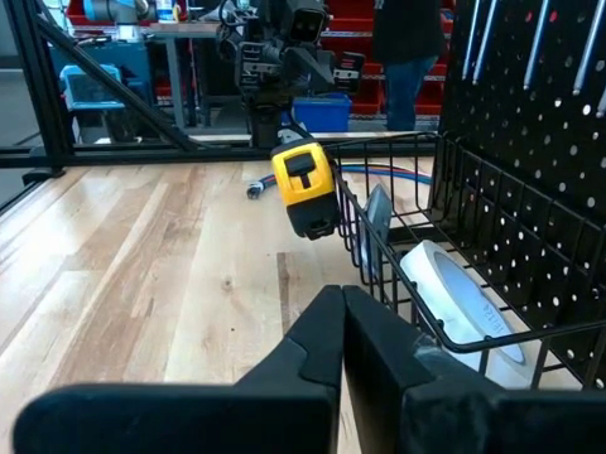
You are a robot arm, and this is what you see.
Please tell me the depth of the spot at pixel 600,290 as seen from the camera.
24.5 cm
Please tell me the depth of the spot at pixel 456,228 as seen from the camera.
42.6 cm
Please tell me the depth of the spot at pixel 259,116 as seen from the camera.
70.7 cm
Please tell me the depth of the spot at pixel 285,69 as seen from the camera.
52.8 cm
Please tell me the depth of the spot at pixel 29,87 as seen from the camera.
65.1 cm
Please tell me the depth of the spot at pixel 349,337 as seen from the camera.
8.8 cm
